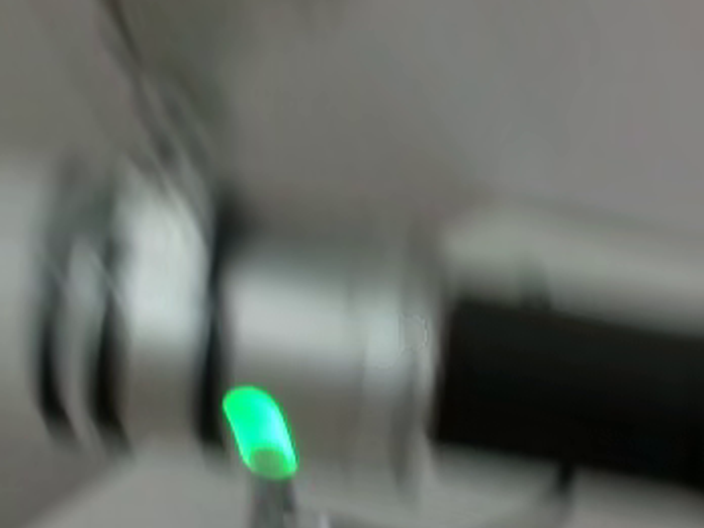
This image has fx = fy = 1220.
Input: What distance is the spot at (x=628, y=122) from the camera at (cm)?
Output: 65
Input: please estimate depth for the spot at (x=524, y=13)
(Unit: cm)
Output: 65
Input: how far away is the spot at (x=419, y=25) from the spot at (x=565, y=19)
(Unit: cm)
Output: 12
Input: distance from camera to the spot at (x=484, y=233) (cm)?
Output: 81
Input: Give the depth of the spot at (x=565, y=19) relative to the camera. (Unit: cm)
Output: 63
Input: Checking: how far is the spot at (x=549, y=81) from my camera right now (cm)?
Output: 67
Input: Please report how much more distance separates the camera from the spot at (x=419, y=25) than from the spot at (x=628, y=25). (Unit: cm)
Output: 12
